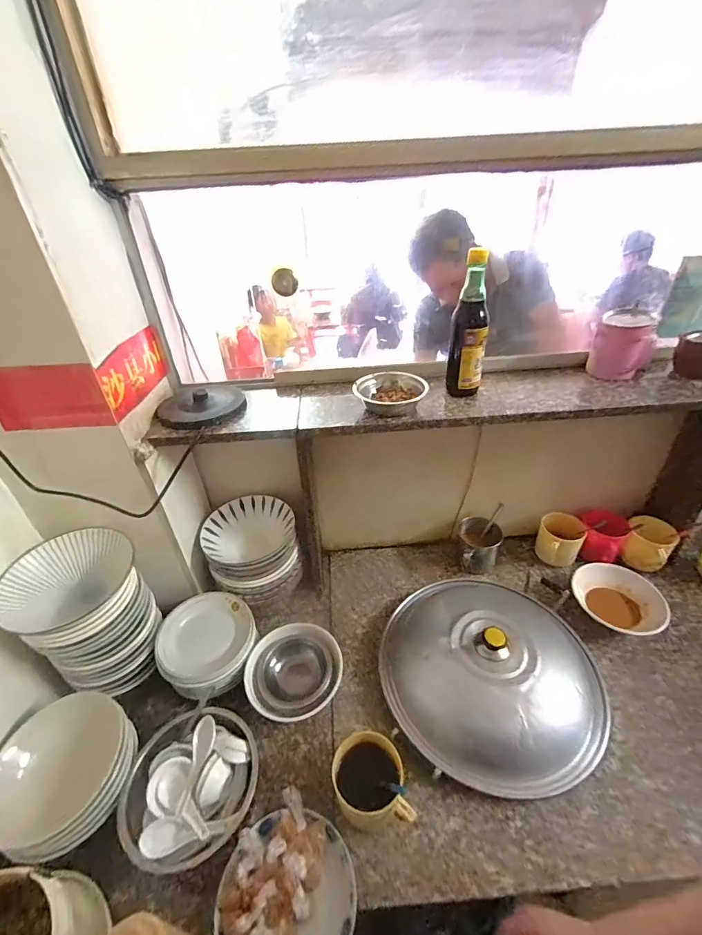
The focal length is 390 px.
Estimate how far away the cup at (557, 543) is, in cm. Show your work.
Edges: (560, 512), (560, 568)
Actual span ≈ 13.2 cm
Apparent span = 568 − 512 = 56 px
Distance = focal length × actual span / apparent span = 390 × 13.2 / 56 = 91.9 cm
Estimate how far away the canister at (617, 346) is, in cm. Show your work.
Edges: (590, 345), (655, 345)
Actual span ≈ 12.4 cm
Apparent span = 655 − 590 = 65 px
Distance = focal length × actual span / apparent span = 390 × 12.4 / 65 = 74.4 cm
